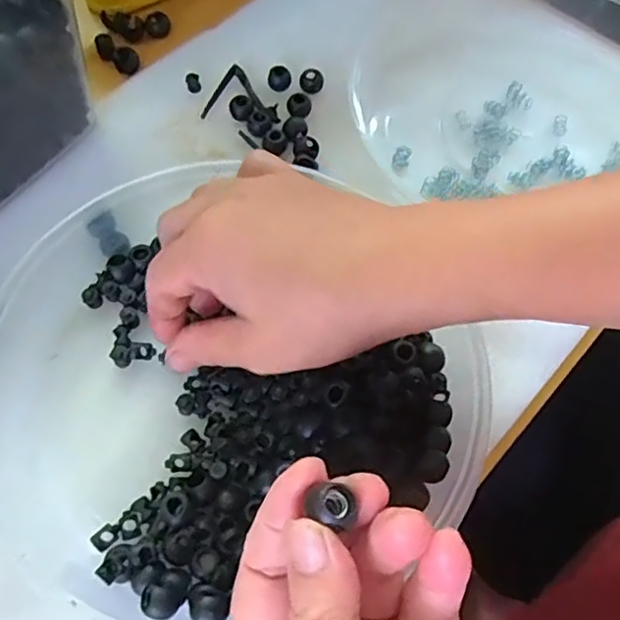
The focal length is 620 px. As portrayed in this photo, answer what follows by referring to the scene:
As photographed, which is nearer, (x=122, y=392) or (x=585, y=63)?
(x=122, y=392)

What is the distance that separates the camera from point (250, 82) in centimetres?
41.8

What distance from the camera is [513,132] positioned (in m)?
0.397

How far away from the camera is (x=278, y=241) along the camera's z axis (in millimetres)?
235

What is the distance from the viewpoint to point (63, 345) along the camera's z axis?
12.81 inches

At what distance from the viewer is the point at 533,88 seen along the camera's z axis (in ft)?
1.367

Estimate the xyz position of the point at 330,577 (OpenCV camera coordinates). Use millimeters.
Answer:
(6, 74, 170)

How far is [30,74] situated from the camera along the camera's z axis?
12.93 inches

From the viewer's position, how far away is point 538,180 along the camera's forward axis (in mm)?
385

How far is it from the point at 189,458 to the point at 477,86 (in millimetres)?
311

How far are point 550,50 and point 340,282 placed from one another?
31.2cm

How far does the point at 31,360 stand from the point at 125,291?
5.9 cm

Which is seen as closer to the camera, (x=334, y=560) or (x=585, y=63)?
(x=334, y=560)

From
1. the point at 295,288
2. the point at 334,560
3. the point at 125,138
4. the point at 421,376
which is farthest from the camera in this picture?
the point at 125,138

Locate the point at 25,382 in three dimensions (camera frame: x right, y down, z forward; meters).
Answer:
(-0.146, 0.037, 0.317)

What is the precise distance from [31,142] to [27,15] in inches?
2.65

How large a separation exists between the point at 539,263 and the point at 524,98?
224 millimetres

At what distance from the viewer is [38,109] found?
1.133 feet

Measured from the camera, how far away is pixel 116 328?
1.050 feet

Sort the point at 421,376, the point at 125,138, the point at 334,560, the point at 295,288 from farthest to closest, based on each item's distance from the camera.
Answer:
the point at 125,138, the point at 421,376, the point at 295,288, the point at 334,560

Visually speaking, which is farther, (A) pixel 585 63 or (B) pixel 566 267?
(A) pixel 585 63

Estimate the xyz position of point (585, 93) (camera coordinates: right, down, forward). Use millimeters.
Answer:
(188, -147, 419)

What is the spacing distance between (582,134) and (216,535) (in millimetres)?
332
